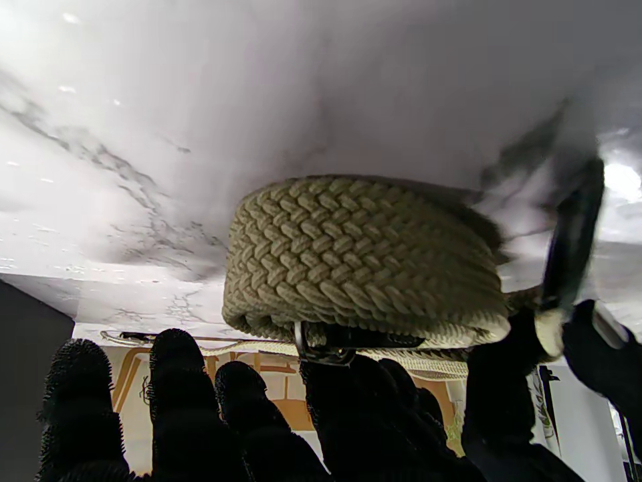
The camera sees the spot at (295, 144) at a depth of 79 mm.
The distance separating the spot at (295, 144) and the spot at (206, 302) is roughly 169 mm.
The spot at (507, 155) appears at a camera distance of 86 mm.
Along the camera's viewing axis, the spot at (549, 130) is 78 mm out.
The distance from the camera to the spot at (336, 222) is 73 mm.
